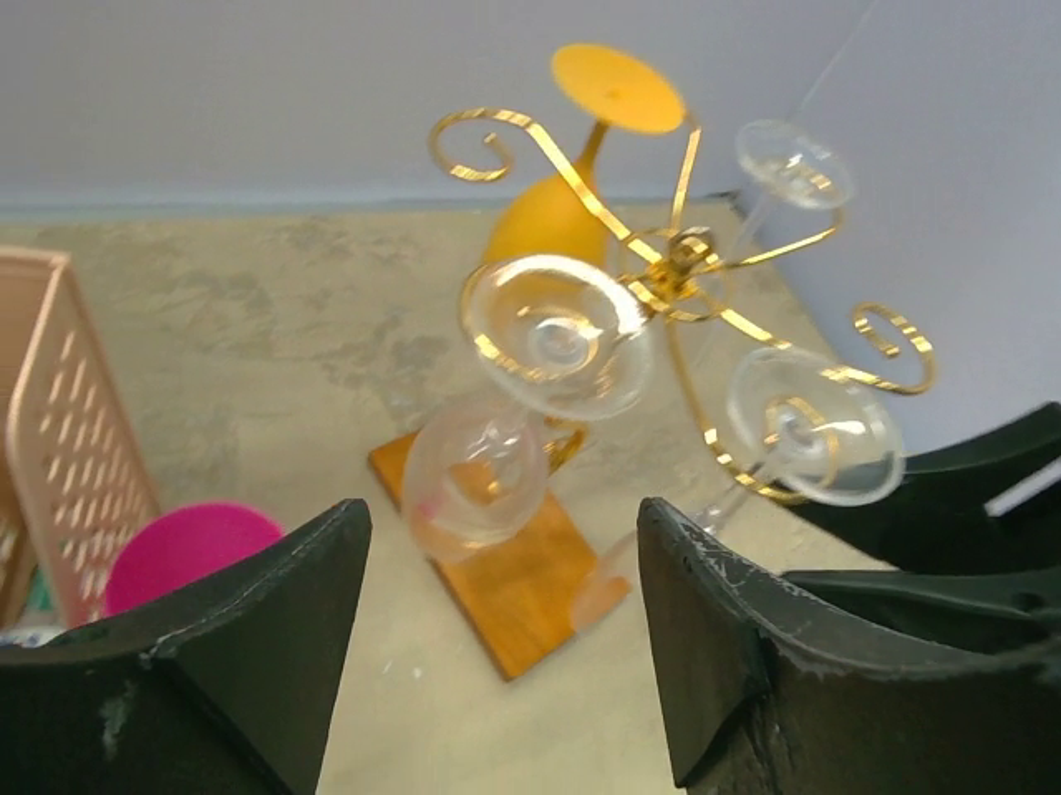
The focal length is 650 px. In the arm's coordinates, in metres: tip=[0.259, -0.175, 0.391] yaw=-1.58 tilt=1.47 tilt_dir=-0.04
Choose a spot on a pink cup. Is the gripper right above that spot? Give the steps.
Pink cup: at (193, 542)
Where the gripper would land: (350, 750)
Error right in the image ≈ -0.105 m
Error up in the image ≈ 0.070 m
Image right, in the arm's axes = (cos(yaw), sin(yaw)) = (cos(-1.58), sin(-1.58)) = (-0.009, -1.000)
Image up, in the arm's axes = (-sin(yaw), cos(yaw)) = (1.000, -0.009)
Move = error right × image right + error up × image up = -0.105 × (-0.009, -1.000) + 0.070 × (1.000, -0.009) = (0.071, 0.104) m
Target = tip + move = (0.259, -0.175) + (0.071, 0.104) = (0.330, -0.071) m
Length of the move = √(0.071² + 0.104²) = 0.126 m
Lined up (within 0.02 m)? 0.126 ≥ 0.02, so no
